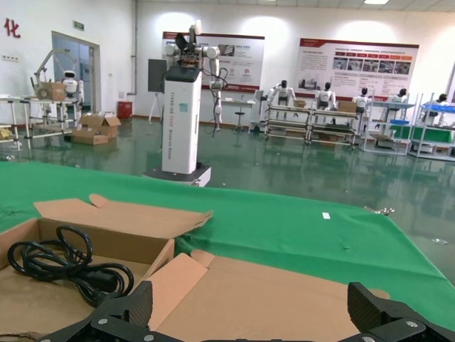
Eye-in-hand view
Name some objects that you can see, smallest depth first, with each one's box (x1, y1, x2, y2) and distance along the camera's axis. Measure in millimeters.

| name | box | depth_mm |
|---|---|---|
| brown cardboard box | [149, 251, 358, 342] | 369 |
| black power cable | [7, 226, 134, 306] | 437 |
| open cardboard box | [0, 195, 211, 333] | 450 |
| white robot | [144, 21, 225, 186] | 2420 |
| metal shelf rack | [0, 98, 24, 151] | 3736 |
| brown cardboard box | [36, 83, 66, 101] | 4315 |
| brown cardboard box | [72, 115, 109, 145] | 4612 |
| brown cardboard box | [102, 117, 121, 138] | 4988 |
| green exit sign | [73, 21, 85, 31] | 5544 |
| metal shelf rack | [360, 94, 417, 155] | 5990 |
| white robot | [353, 88, 372, 134] | 5991 |
| brown cardboard box | [338, 100, 356, 113] | 6182 |
| wall poster | [294, 38, 419, 100] | 6186 |
| white robot | [313, 82, 337, 110] | 6311 |
| white robot | [268, 80, 296, 120] | 6358 |
| wall poster | [162, 32, 264, 93] | 6527 |
| red box | [117, 101, 132, 119] | 6798 |

